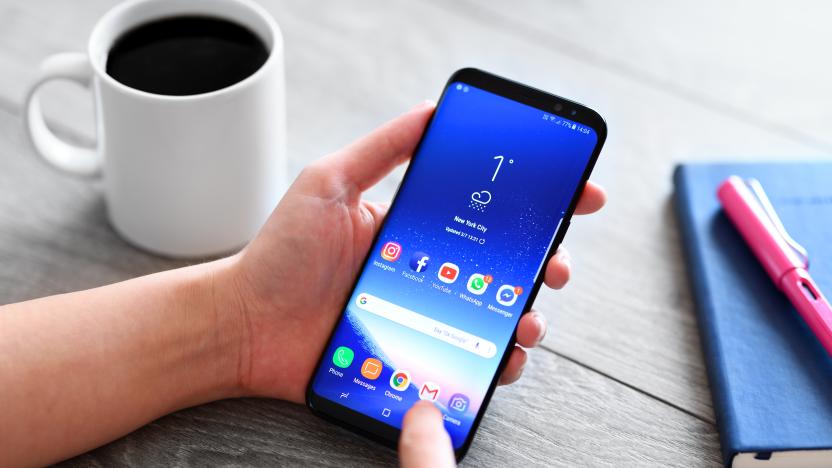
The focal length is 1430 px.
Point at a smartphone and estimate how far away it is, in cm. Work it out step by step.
Pixel: (456, 257)
Edge pixels: (366, 434), (543, 92)
Span in pixels = √((543 − 366)² + (434 − 92)²) = 385 px
Real span ≈ 13.9 cm
Distance = focal length × real span / span in pixels = 1430 × 13.9 / 385 = 51.6 cm
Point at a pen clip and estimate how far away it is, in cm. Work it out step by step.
Pixel: (776, 219)
Edge pixels: (748, 179), (808, 267)
Span in pixels = √((808 − 748)² + (267 − 179)²) = 107 px
Real span ≈ 4.3 cm
Distance = focal length × real span / span in pixels = 1430 × 4.3 / 107 = 57.5 cm
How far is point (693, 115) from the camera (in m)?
0.64
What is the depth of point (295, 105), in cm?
63.2
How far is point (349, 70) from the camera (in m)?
0.65
